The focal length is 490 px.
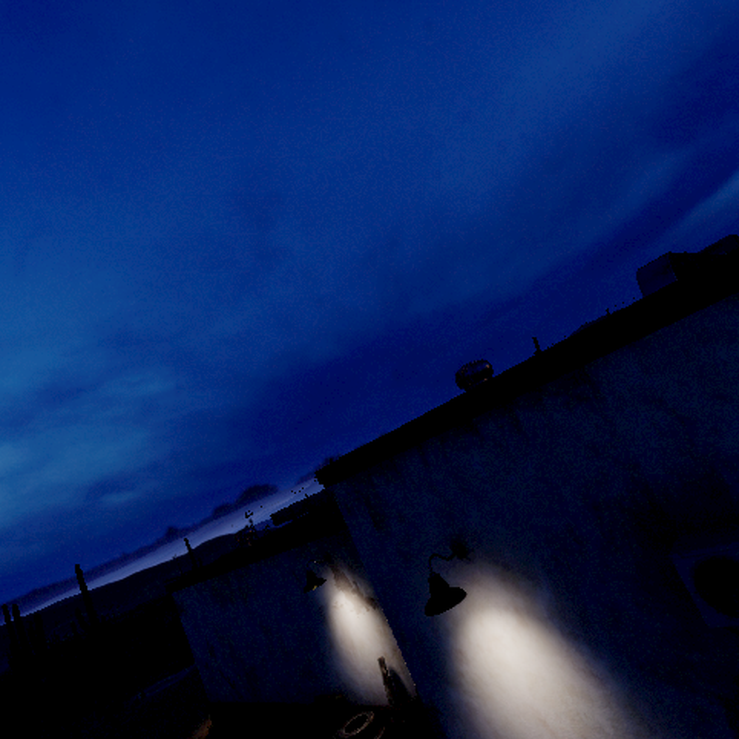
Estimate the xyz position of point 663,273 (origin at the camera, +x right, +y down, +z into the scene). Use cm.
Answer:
(351, -114, 565)

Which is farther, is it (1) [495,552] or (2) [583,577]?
(1) [495,552]

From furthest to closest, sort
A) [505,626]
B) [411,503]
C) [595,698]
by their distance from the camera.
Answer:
1. [411,503]
2. [505,626]
3. [595,698]

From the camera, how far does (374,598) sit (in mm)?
8826

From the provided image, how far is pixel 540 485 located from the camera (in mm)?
4506

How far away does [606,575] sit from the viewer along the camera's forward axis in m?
4.23

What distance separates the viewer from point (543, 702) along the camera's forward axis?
4895 mm

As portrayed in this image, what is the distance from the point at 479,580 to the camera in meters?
5.18

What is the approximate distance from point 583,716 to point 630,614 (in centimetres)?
130

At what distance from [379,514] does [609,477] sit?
2.86 meters

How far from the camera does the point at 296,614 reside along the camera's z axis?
10.6 metres

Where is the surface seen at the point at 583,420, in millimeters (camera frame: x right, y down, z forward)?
(1840, 439, 4128)

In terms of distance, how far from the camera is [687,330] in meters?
3.49

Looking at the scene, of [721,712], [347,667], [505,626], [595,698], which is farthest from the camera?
[347,667]

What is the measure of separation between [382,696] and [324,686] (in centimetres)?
178

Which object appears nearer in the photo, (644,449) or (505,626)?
(644,449)

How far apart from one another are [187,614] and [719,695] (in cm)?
1398

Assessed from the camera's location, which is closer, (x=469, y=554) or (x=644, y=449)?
(x=644, y=449)

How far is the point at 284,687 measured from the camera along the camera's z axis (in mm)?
11467

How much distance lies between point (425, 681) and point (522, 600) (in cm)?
203

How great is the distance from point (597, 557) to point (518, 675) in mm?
1738

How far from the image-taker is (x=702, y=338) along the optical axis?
3.43 metres

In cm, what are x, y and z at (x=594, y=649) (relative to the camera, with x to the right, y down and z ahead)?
(205, 253, 443)
